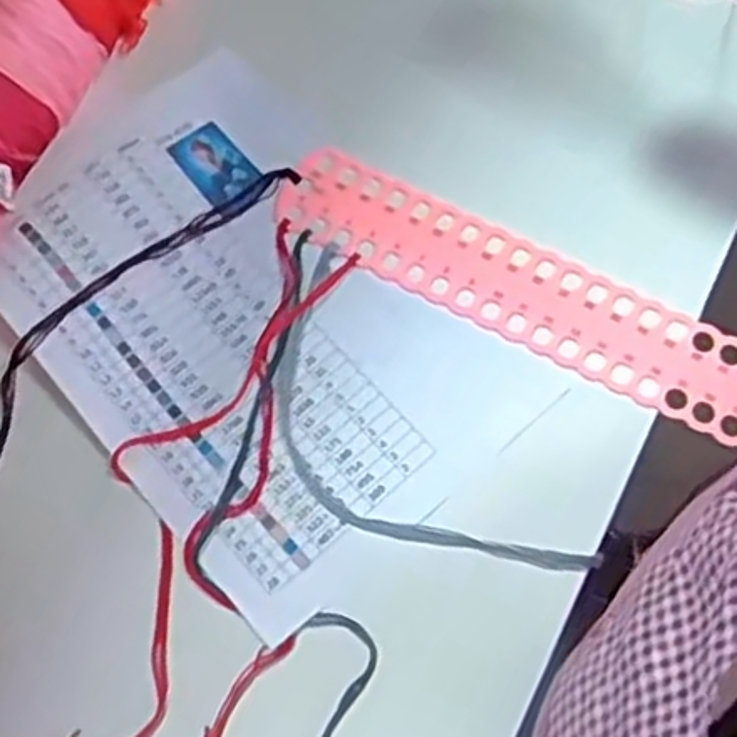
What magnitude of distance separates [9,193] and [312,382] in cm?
20.2

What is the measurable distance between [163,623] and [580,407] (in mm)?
247

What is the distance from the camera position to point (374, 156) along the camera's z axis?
0.615 meters

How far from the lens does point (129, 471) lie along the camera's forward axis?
547 millimetres

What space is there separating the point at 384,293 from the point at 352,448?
0.091 m

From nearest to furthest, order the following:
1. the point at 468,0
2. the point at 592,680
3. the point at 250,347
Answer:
1. the point at 592,680
2. the point at 250,347
3. the point at 468,0

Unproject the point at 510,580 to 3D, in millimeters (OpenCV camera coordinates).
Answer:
(72, 109, 537)

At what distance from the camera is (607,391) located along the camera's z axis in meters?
0.566

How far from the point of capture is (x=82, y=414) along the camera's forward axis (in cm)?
55.1

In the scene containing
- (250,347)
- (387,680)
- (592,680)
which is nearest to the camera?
(592,680)

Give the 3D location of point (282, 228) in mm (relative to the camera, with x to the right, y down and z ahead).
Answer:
(-50, -80, 601)

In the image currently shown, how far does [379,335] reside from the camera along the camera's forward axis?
0.580 m

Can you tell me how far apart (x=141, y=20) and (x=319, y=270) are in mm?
192

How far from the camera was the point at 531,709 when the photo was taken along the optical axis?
0.528 meters

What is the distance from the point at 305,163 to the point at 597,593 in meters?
0.291

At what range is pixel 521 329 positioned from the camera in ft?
1.900

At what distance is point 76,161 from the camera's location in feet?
1.955

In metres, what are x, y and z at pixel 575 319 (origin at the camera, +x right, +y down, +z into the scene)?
(0.114, -0.027, 0.579)

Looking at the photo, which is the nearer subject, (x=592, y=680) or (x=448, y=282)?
(x=592, y=680)

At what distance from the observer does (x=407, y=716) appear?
0.522m

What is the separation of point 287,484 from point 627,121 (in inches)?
11.28

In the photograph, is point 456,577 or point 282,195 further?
point 282,195
